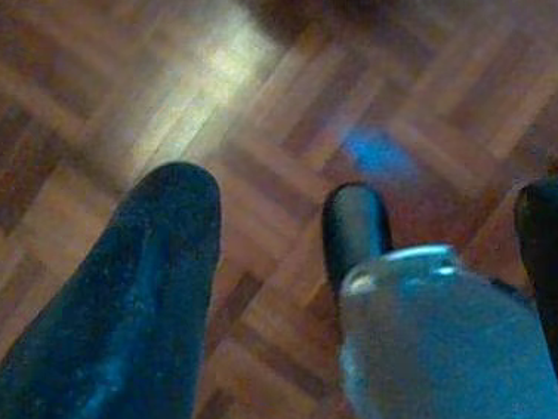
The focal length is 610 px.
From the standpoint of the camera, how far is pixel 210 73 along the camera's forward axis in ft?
2.032

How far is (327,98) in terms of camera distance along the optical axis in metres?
0.613

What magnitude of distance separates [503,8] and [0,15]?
1.707 feet

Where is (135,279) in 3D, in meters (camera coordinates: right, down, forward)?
(-0.016, 0.007, 0.067)

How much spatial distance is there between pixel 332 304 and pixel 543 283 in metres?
0.554

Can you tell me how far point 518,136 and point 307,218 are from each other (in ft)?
0.782

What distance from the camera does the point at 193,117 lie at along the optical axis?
627mm

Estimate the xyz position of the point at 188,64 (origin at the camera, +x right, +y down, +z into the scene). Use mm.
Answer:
(-94, -151, 619)

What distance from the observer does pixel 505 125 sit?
0.603 m

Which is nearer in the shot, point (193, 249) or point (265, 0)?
point (193, 249)

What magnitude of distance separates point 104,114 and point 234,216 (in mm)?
172

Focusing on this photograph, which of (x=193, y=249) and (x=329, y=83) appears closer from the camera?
(x=193, y=249)

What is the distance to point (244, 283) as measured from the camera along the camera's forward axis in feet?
2.111

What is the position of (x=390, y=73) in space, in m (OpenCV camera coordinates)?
(0.115, -0.142, 0.605)

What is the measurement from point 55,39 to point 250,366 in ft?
1.308

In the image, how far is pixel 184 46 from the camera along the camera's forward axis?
2.022 ft

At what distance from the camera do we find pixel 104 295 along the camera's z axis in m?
0.065

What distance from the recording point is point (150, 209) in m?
0.080

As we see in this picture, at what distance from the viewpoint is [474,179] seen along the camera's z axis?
2.011ft

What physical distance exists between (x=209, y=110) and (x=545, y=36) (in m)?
0.359
